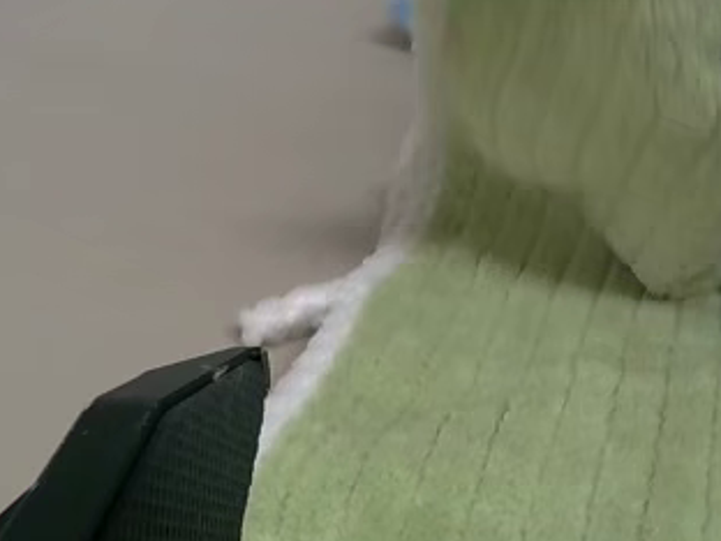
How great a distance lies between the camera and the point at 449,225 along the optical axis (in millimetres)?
273

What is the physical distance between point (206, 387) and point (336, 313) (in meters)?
0.15

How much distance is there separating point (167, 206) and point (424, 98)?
0.09 m

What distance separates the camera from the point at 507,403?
0.700 feet

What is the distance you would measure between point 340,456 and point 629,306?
99 millimetres

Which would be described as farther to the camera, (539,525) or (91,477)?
(539,525)

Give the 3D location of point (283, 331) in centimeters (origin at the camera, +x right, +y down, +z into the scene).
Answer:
(-1.9, 1.6, 23.9)

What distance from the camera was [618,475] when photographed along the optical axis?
191mm

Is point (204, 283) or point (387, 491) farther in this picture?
point (204, 283)

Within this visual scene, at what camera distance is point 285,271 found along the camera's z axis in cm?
26.3

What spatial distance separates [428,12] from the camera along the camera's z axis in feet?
0.78

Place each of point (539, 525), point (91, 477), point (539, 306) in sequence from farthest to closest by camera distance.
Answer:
point (539, 306) > point (539, 525) > point (91, 477)

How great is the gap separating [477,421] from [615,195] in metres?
0.08

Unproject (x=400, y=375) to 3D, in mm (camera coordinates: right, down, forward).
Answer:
(10, 26, 222)

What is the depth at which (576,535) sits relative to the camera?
177 millimetres

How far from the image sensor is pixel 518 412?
21.0cm

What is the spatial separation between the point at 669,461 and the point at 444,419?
0.05 metres

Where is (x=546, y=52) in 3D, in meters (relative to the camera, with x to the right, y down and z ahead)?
(0.047, -0.056, 0.230)

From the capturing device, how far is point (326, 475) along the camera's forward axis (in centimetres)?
19.1

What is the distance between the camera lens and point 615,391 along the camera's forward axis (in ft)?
0.71

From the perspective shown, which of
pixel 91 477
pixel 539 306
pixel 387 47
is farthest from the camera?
pixel 387 47

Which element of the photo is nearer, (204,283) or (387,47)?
(204,283)
